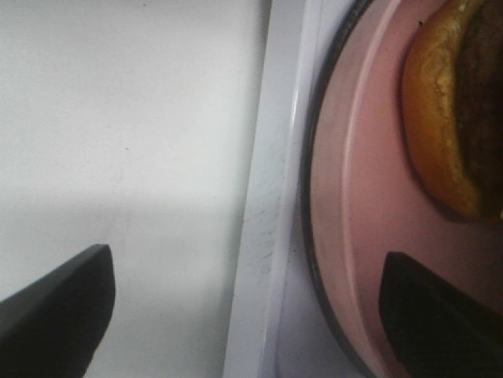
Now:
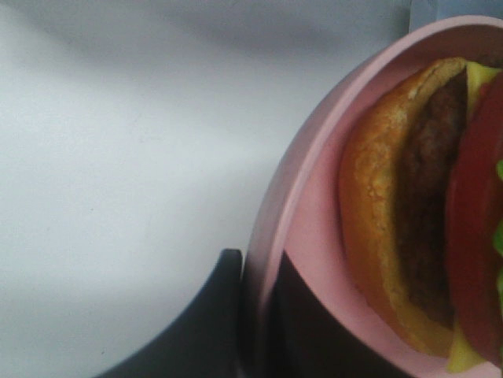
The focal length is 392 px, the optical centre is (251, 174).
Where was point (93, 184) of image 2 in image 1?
out of view
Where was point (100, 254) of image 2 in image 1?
out of view
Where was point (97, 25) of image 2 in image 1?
out of view
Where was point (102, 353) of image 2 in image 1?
out of view
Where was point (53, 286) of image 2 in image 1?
out of view
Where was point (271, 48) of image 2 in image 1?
out of view
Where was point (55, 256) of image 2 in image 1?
out of view
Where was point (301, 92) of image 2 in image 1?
[45, 88]
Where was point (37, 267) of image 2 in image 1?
out of view
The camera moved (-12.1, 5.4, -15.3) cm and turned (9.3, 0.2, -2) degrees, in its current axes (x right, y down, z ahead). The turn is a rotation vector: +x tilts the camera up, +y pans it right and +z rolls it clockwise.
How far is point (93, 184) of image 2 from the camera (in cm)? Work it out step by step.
Same point in image 1: out of view, so can't triangulate
Depth ≈ 22.7 cm
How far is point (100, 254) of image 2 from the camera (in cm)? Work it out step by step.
Same point in image 1: out of view, so can't triangulate
Depth ≈ 22.4 cm
